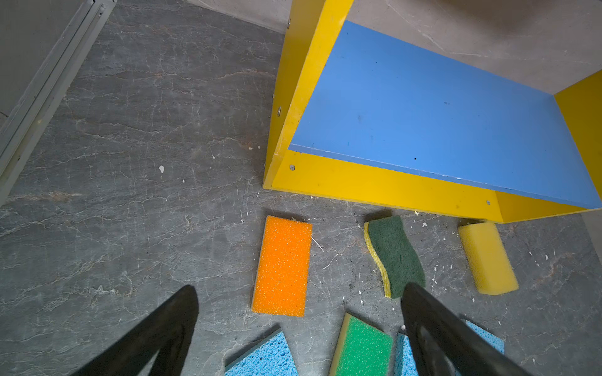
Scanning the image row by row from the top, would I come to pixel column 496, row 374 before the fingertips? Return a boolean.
False

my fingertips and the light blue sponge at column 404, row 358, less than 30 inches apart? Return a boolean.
True

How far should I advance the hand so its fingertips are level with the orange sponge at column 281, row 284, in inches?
5.0

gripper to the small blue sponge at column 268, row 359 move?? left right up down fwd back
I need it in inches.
left by 1.5, down by 8.2, forward by 2.9

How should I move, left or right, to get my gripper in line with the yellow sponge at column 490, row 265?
right

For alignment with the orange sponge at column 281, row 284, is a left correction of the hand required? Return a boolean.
True

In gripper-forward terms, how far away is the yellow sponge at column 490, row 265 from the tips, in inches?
8.1

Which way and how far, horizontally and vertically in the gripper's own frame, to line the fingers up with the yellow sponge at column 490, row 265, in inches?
right by 13.2, down by 8.1

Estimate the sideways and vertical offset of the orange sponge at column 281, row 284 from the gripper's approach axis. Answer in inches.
left by 1.0, down by 6.0

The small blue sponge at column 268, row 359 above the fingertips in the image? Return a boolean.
False

